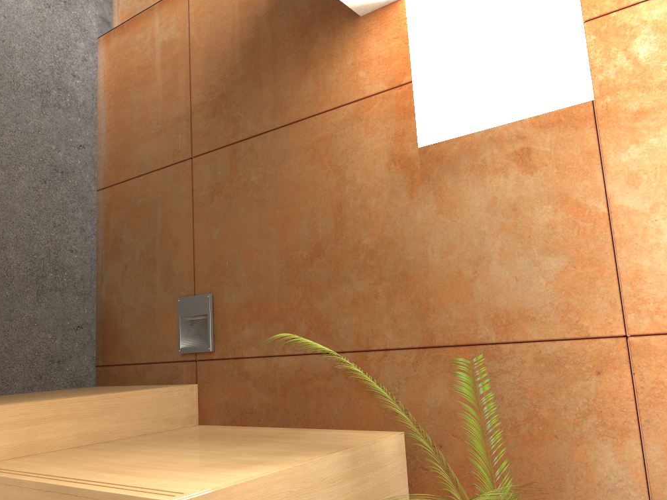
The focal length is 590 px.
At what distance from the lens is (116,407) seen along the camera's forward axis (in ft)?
7.63

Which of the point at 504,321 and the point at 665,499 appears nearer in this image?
the point at 665,499

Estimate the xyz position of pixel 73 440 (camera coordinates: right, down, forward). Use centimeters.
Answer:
(-96, 70, 216)

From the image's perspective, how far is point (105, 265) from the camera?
10.4 feet

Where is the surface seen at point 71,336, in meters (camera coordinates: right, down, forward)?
(-1.36, 0.45, 3.06)

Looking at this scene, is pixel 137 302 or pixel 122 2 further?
pixel 122 2

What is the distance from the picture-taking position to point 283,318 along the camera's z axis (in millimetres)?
2420

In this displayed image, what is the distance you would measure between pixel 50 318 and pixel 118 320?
33cm

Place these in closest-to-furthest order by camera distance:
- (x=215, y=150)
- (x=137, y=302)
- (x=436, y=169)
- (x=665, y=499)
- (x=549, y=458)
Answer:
(x=665, y=499), (x=549, y=458), (x=436, y=169), (x=215, y=150), (x=137, y=302)

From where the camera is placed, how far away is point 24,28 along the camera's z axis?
10.2 feet

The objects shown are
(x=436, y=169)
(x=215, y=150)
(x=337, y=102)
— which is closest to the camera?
(x=436, y=169)

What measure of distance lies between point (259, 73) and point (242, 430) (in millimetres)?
1549

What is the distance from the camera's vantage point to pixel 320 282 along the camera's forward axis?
2326 mm

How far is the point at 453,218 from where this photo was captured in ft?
6.64

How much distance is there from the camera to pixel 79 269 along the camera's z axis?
315cm

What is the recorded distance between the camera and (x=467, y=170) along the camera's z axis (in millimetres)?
2010

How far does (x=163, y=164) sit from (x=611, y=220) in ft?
6.97

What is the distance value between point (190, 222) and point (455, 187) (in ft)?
4.46

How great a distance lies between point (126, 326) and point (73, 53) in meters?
1.58

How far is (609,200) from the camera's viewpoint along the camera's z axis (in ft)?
5.71

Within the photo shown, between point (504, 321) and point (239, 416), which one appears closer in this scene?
point (504, 321)

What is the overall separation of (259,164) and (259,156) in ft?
0.12

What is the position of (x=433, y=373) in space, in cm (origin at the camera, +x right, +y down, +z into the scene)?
(34, 42, 201)
